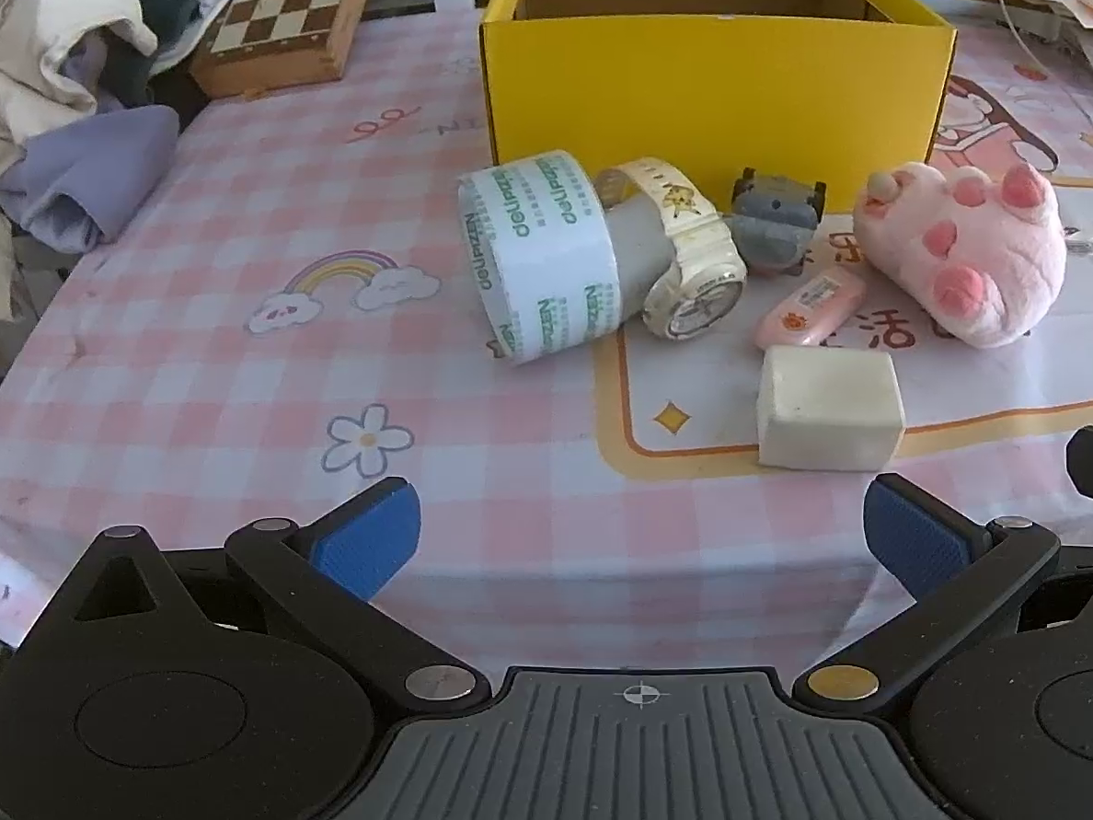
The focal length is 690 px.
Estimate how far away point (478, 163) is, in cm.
42.7
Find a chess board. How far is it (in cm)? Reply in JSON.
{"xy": [286, 31], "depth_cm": 50.0}
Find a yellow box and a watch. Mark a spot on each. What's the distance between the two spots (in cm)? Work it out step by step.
Yellow box: pixel (716, 56), depth ≈ 31.2 cm
Watch: pixel (700, 289), depth ≈ 27.5 cm
Difference across the image ≈ 11.4 cm
Depth difference = 31.2 − 27.5 = 3.7 cm
Total distance = √(difference across the image² + depth difference²) = √(11.4² + 3.7²) = 12.0 cm
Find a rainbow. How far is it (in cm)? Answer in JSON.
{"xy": [358, 264], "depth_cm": 35.2}
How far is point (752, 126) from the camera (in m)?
0.34
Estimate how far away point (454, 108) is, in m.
0.48
